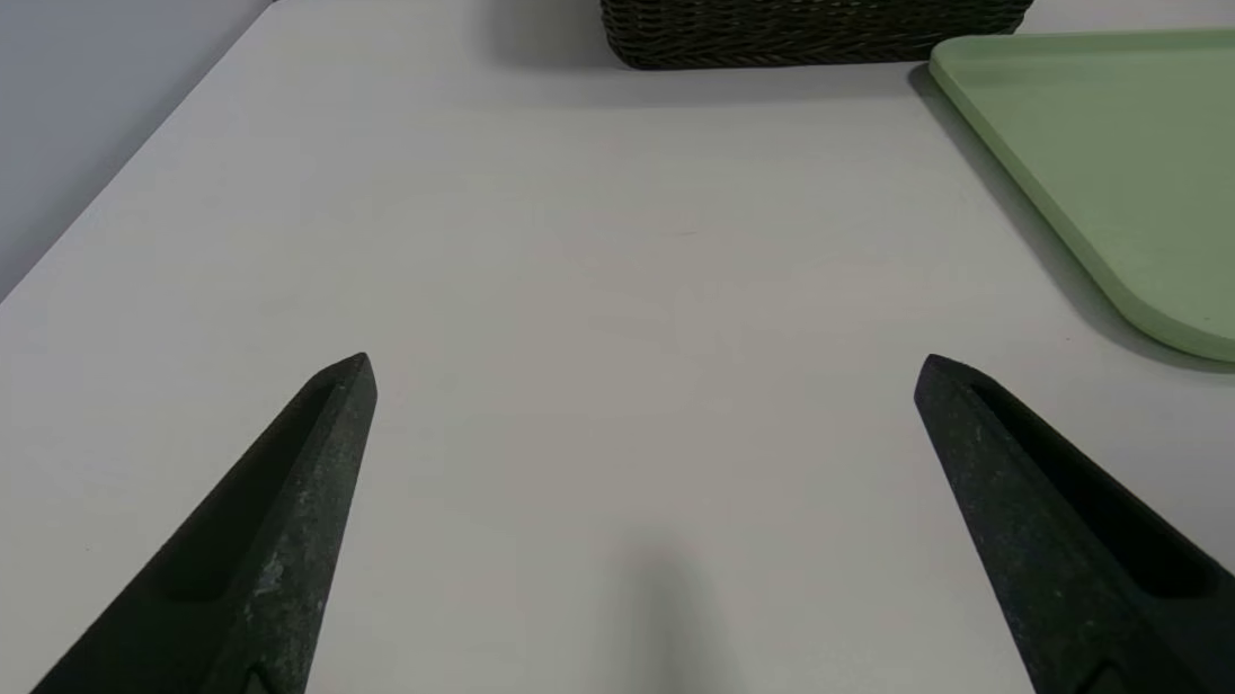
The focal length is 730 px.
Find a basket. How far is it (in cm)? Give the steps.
Position in the image: (675, 30)
Edge pixels: (606, 30), (1012, 30)
Span in the image = 1012 - 606 = 406 px
Actual span ≈ 23.2 cm
Depth = focal length * actual span / span in the image = 730 * 23.2 / 406 = 41.7 cm
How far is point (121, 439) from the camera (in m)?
0.240
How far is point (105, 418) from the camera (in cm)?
24.7
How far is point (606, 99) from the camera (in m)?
0.400
